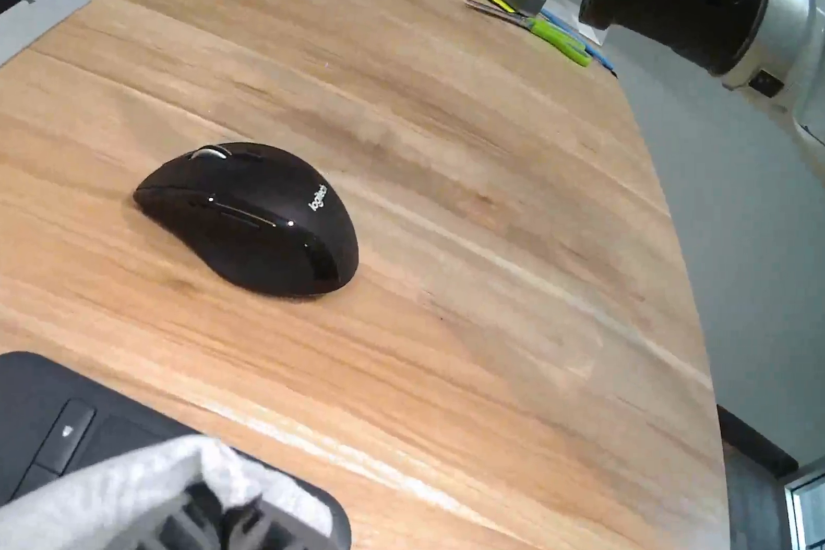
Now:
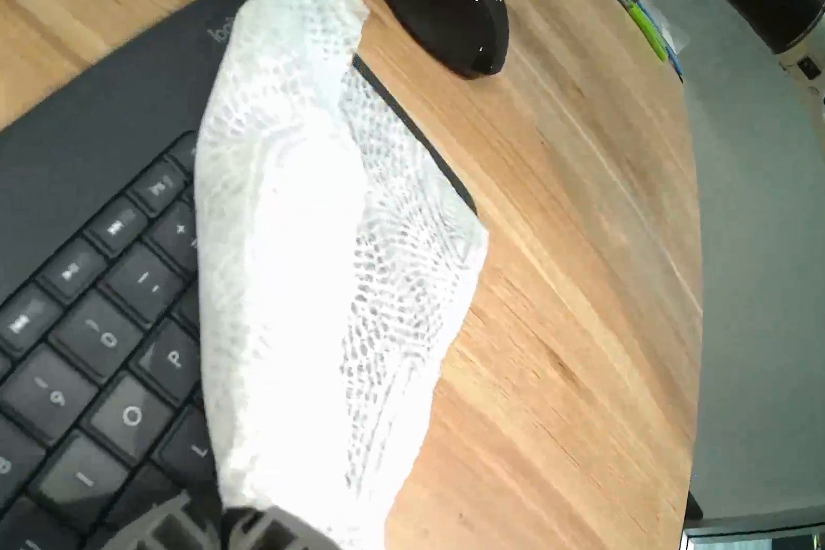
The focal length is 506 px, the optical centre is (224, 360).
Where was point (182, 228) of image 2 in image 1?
out of view
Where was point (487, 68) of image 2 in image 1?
[335, 279]
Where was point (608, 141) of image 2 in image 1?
[535, 243]
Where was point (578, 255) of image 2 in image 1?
[518, 448]
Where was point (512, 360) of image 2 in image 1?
out of view
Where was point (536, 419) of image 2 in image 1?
out of view
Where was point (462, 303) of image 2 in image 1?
out of view
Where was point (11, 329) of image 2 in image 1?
out of view
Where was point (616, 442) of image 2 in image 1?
out of view
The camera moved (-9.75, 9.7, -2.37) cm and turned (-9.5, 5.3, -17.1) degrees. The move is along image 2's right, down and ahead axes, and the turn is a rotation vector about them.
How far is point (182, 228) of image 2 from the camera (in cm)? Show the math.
In image 1: out of view, so can't triangulate
Estimated depth ≈ 13.4 cm
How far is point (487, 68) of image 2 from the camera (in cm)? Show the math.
In image 1: (335, 279)
Lens distortion: too large to triangulate
Estimated depth ≈ 25.1 cm
